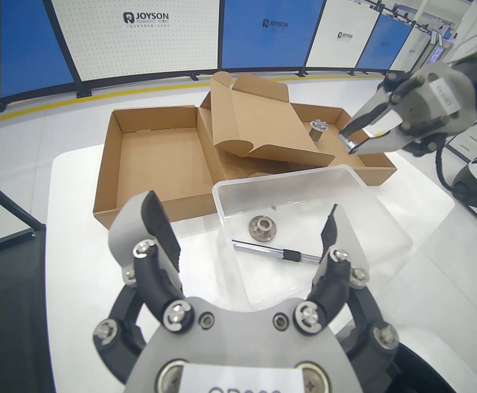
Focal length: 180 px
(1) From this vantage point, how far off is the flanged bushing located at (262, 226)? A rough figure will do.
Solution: 36cm
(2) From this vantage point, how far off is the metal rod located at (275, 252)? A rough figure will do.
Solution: 34cm
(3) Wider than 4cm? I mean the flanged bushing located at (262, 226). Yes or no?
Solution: yes
